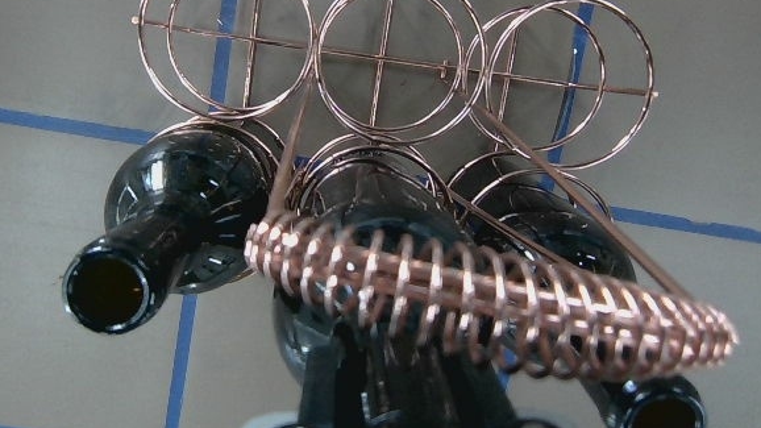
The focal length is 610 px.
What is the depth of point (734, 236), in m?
0.44
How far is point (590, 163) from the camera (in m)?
0.42
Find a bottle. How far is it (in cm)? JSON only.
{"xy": [184, 199], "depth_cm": 22.9}
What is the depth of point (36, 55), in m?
0.41
